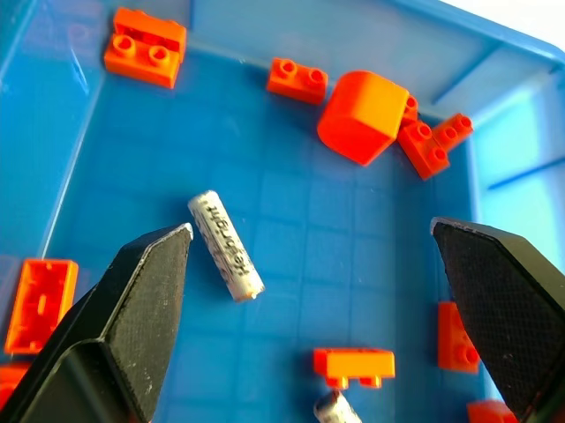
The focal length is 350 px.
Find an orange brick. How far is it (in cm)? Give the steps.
Location: (301, 83)
Endpoints: (270, 72), (326, 89)
Size in the image = √((326 - 270)² + (89 - 72)²) = 59 px
True size ≈ 3.1 cm
Distance from the camera = focal length · true size / size in the image = 350 · 3.1 / 59 = 18.4 cm
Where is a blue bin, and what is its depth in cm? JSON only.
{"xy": [107, 153], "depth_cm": 15.3}
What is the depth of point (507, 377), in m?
0.070
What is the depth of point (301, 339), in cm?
15.6
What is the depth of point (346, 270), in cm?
17.3
